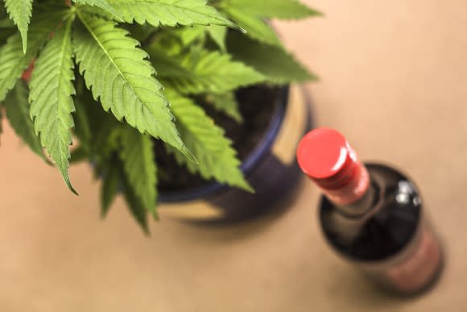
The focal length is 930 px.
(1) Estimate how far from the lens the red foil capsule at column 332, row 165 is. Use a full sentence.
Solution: In this image, the depth of the red foil capsule at column 332, row 165 is roughly 54 cm.
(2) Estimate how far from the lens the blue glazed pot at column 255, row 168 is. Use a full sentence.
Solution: In this image, the depth of the blue glazed pot at column 255, row 168 is roughly 72 cm.
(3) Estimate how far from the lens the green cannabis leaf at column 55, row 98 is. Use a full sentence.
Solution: In this image, the depth of the green cannabis leaf at column 55, row 98 is roughly 53 cm.
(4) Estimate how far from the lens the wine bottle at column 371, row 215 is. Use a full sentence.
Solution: In this image, the depth of the wine bottle at column 371, row 215 is roughly 66 cm.
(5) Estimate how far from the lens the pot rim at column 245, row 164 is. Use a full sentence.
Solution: In this image, the depth of the pot rim at column 245, row 164 is roughly 72 cm.
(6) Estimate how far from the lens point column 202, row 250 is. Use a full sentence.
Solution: In this image, the depth of point column 202, row 250 is roughly 84 cm.
